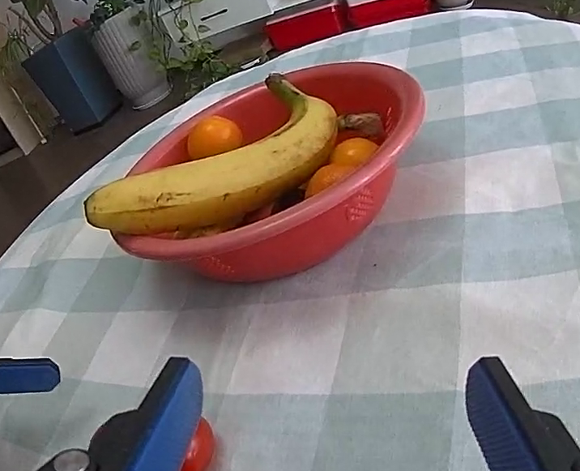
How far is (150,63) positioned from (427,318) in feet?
7.702

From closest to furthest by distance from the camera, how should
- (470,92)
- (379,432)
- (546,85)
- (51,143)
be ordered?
(379,432) < (546,85) < (470,92) < (51,143)

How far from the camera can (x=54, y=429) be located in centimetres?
24.7

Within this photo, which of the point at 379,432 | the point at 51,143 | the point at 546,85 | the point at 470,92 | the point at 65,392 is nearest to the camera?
the point at 379,432

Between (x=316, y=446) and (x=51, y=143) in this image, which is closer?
(x=316, y=446)

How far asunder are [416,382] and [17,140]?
328.0 cm

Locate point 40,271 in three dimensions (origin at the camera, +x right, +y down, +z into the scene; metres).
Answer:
(-0.216, 0.031, 0.391)

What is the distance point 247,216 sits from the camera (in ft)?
0.880

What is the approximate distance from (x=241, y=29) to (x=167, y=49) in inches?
14.34

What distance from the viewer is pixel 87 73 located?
2362mm

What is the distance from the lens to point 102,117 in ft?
8.222

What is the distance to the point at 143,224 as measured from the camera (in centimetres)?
23.9

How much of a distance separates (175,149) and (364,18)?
1888 millimetres

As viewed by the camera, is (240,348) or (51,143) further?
(51,143)

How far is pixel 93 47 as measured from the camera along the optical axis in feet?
7.713

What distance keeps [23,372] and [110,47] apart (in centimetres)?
228.4

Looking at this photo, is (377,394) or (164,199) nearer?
(377,394)

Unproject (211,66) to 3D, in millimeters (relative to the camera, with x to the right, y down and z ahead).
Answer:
(-355, -748, 2101)

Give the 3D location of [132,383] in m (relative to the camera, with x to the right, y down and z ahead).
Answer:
(-0.087, 0.080, 0.255)

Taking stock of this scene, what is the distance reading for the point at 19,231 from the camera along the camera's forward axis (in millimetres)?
1980

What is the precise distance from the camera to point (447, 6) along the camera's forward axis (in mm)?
1835

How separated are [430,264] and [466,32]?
314 mm

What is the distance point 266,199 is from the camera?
0.864 ft
